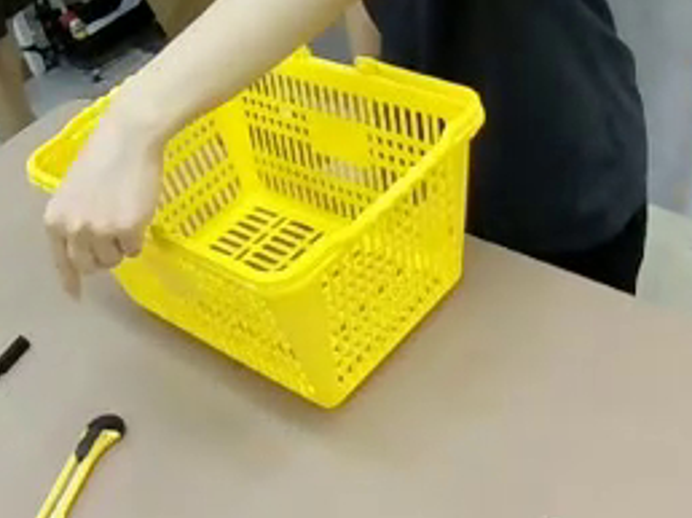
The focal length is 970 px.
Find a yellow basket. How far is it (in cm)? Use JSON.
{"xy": [312, 293], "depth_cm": 69.0}
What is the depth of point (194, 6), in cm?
244.7
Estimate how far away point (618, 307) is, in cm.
79.9
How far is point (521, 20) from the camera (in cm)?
86.7
